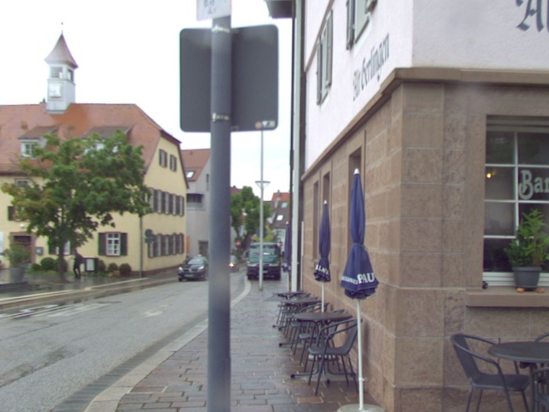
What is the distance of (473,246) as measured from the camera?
486 cm

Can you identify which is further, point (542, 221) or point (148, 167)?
point (148, 167)

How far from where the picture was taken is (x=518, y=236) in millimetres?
5190

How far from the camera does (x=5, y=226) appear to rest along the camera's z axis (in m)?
39.5

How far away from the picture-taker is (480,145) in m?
4.87

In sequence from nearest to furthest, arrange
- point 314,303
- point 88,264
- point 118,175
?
1. point 314,303
2. point 118,175
3. point 88,264

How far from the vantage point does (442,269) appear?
15.8ft

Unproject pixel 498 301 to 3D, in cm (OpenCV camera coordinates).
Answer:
(187, 77, 478)

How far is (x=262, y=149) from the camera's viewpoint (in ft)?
81.7

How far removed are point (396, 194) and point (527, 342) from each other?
1.64 meters

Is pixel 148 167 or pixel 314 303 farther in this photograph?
pixel 148 167

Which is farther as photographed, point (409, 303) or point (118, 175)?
point (118, 175)

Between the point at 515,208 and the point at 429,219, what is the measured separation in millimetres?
976

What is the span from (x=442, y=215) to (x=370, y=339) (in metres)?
1.56

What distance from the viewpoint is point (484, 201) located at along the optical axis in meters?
4.85

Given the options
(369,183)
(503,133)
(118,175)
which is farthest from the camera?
(118,175)

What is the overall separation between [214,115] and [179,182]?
4589 cm

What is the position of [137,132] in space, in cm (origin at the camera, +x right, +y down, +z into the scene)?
(-997, -517, 4281)

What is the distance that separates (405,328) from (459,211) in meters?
1.04

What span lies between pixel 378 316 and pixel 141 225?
34.8 m

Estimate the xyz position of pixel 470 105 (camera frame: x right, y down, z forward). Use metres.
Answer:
(1.64, -0.81, 4.91)

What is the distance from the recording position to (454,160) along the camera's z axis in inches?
192

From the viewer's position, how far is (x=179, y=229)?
48.4 m
